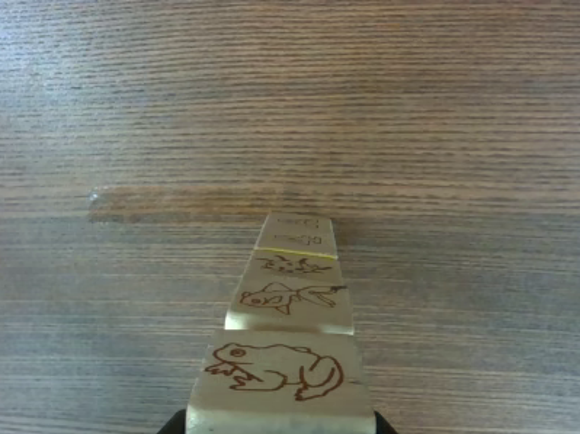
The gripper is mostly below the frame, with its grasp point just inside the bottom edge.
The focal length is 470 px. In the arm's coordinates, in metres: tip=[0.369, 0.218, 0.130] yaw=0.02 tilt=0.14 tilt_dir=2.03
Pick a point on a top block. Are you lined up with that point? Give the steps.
Top block: at (294, 232)
Going straight down, the gripper lands at: (278, 432)
Offset right in the picture ≈ -0.001 m
Offset up in the picture ≈ 0.016 m
Picture right, in the arm's axes = (cos(yaw), sin(yaw)) = (cos(0.02), sin(0.02)) = (1.000, 0.020)
Picture up, in the arm's axes = (-sin(yaw), cos(yaw)) = (-0.020, 1.000)
Move = offset right × picture right + offset up × picture up = -0.001 × (1.000, 0.020) + 0.016 × (-0.020, 1.000) = (-0.001, 0.016) m
New position = tip + move = (0.369, 0.218) + (-0.001, 0.016) = (0.368, 0.234) m
Length of the move = √((-0.001)² + 0.016²) = 0.016 m
Lined up (within 0.02 m)? 0.016 < 0.02, so yes
